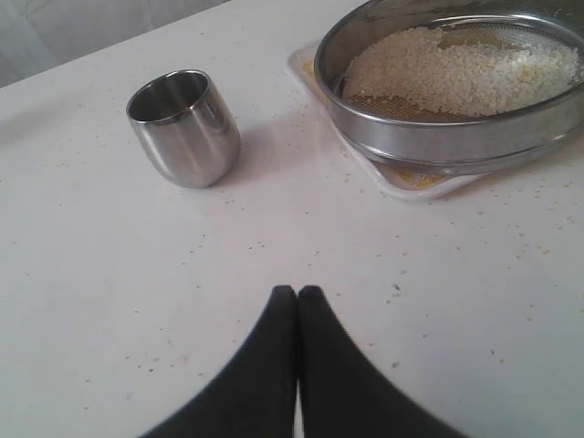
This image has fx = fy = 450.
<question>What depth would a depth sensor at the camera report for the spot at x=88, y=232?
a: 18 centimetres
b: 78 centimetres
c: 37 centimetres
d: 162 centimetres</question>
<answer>c: 37 centimetres</answer>
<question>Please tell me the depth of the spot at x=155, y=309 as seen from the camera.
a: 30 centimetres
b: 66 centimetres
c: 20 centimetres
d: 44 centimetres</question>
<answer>a: 30 centimetres</answer>
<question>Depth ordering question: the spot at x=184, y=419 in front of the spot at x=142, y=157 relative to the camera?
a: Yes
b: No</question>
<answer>a: Yes</answer>
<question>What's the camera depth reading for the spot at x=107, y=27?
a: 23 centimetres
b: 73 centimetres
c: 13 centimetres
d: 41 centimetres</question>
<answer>b: 73 centimetres</answer>
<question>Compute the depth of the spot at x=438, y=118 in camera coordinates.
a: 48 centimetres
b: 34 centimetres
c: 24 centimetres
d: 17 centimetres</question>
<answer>b: 34 centimetres</answer>
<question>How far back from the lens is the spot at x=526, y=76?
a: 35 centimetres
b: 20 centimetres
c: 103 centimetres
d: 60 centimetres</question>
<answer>a: 35 centimetres</answer>
